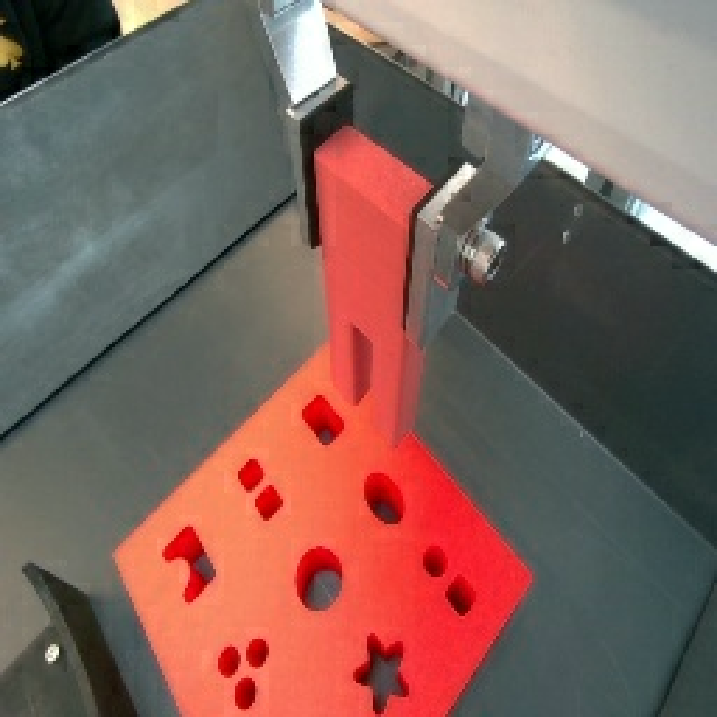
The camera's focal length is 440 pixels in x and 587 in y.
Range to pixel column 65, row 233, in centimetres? 46.5
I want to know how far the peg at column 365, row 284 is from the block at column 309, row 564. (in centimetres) 24.8
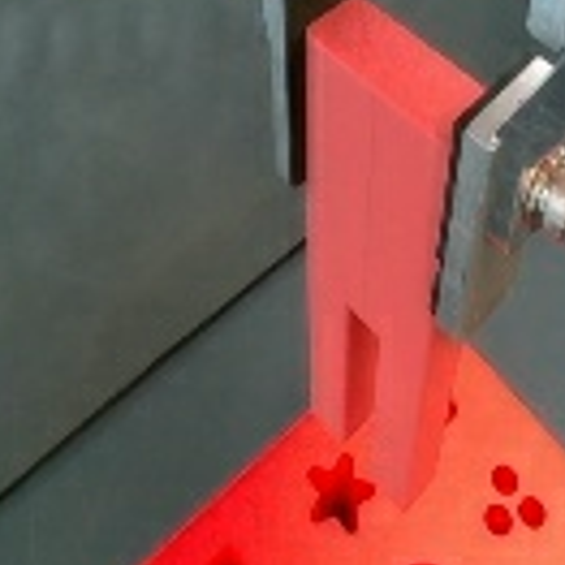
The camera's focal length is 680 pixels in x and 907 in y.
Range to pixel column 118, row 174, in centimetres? 45.2
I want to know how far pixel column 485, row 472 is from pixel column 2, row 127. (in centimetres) 31.8
